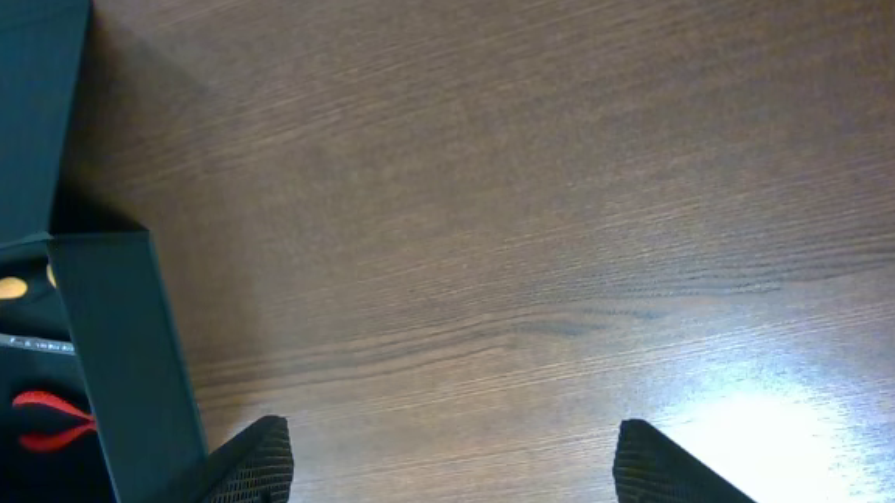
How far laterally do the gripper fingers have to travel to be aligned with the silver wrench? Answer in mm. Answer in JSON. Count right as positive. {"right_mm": -312}
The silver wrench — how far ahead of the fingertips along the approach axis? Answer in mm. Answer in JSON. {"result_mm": 245}
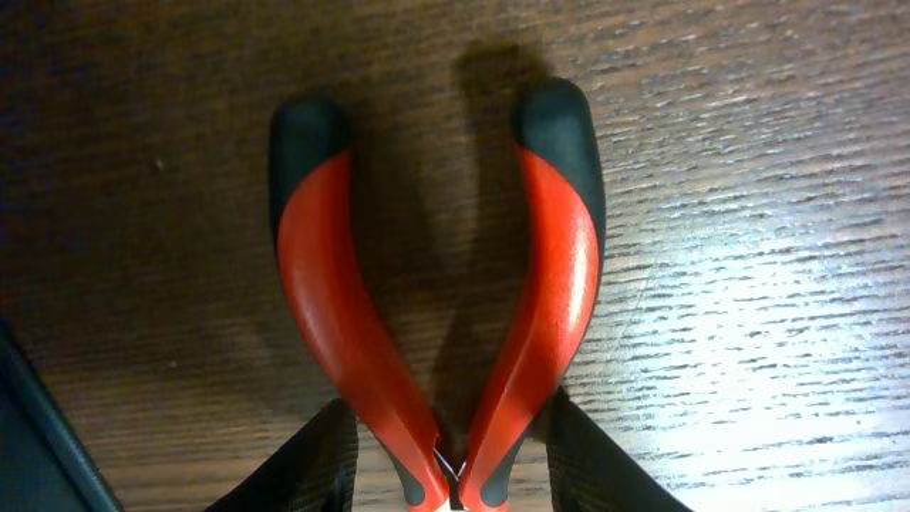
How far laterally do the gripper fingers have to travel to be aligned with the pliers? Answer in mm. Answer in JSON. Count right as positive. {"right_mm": -20}
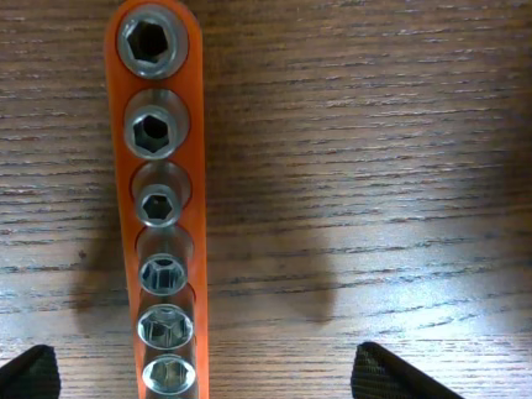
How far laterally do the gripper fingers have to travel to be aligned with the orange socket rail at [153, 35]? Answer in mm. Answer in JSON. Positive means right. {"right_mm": -7}
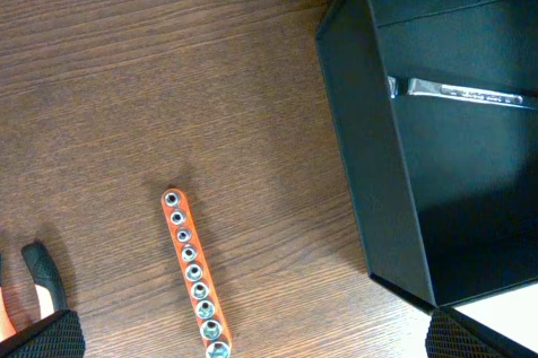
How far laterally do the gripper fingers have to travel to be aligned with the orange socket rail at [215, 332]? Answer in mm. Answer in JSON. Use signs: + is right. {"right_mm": -27}
